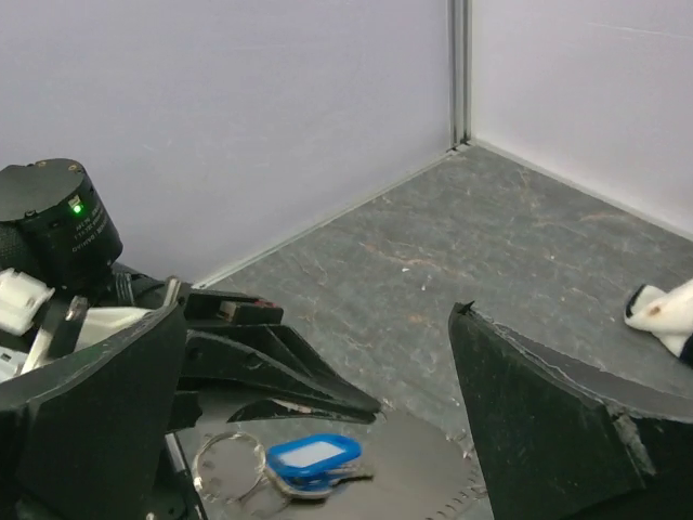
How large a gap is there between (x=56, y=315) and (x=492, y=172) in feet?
2.569

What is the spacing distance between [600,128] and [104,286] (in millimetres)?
731

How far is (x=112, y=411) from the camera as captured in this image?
0.310ft

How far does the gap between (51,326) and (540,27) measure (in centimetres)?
78.3

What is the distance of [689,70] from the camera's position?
1.937ft

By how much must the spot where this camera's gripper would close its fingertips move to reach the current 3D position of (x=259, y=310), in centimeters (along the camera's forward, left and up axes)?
(12.4, 4.2, -1.2)

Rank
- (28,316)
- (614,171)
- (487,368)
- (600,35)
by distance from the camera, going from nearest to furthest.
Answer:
1. (487,368)
2. (28,316)
3. (600,35)
4. (614,171)

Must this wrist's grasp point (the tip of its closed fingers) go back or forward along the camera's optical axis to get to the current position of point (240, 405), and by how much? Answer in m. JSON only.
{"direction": "forward", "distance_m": 0.087}

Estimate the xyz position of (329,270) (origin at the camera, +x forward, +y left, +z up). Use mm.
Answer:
(727, 27, -16)

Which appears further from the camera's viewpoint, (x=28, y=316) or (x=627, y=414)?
(x=28, y=316)

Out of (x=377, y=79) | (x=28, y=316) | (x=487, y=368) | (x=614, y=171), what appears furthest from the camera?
(x=377, y=79)

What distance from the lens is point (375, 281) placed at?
2.278 feet

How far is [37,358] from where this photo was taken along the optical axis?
0.165 m

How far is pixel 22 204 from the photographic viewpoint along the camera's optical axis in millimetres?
219

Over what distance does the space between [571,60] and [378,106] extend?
1.018 ft

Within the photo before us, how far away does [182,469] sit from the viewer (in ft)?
1.696

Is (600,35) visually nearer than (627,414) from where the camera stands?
No

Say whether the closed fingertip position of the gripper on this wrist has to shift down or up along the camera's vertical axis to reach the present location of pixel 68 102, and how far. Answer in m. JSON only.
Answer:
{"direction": "up", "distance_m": 0.221}

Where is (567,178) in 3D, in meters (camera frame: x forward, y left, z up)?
(0.799, -0.368, 0.136)

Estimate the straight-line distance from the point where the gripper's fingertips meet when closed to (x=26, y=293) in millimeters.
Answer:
131

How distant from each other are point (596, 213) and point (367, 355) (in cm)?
41.7

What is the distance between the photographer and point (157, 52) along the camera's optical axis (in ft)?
2.004

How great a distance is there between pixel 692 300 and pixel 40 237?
59.6cm

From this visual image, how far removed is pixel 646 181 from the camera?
70.0 centimetres

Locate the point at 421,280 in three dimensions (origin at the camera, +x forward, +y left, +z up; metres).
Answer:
(0.680, -0.107, -0.029)

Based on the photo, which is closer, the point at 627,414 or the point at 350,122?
the point at 627,414

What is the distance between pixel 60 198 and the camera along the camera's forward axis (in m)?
0.220
